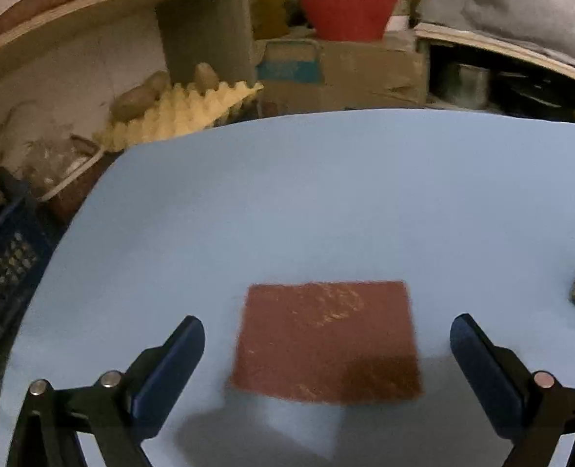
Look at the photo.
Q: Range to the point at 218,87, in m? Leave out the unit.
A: 0.605
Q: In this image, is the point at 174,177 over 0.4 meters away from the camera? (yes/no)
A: no
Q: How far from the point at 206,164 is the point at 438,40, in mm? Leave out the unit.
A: 564
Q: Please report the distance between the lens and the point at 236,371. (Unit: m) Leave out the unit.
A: 0.134
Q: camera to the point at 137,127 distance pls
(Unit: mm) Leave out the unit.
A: 512
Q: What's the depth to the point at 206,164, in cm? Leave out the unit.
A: 27.4
